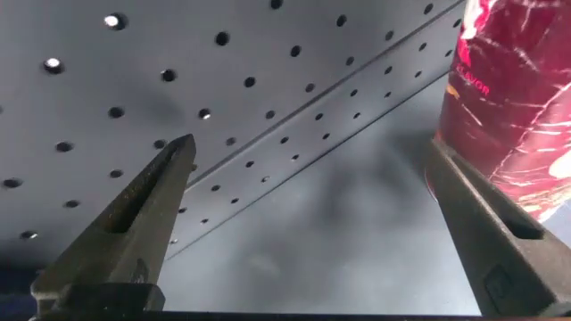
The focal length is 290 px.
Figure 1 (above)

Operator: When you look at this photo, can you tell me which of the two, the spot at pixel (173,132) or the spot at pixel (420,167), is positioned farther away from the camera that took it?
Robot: the spot at pixel (420,167)
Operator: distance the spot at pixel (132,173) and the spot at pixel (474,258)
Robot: ~143 mm
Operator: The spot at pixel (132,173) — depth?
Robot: ~141 mm
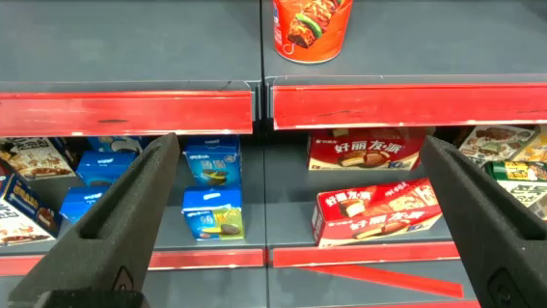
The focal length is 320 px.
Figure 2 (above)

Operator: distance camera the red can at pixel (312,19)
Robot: ~267 mm
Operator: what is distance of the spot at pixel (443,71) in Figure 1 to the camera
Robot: ~213 mm
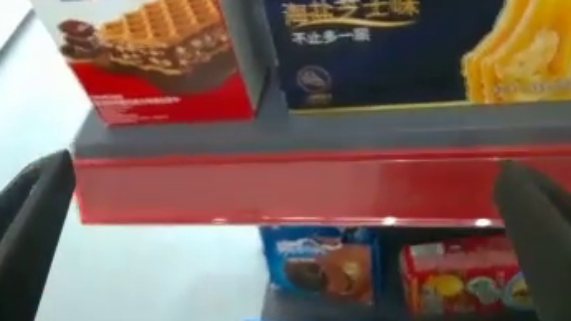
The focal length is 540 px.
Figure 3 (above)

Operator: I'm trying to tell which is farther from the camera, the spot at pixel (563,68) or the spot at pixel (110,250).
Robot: the spot at pixel (110,250)
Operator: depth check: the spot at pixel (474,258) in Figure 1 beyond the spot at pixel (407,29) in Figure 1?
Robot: no
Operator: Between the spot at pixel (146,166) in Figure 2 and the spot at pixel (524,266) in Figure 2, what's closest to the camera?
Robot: the spot at pixel (524,266) in Figure 2
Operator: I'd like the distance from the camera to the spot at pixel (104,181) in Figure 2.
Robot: ~575 mm
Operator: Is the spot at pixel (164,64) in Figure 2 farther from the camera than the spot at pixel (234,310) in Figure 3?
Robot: no
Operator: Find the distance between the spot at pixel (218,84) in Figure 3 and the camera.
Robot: ~288 mm
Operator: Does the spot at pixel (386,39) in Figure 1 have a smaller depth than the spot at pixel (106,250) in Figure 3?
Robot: yes
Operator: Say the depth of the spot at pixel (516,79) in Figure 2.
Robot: ~292 mm
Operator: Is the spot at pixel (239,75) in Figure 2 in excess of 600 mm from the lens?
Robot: no
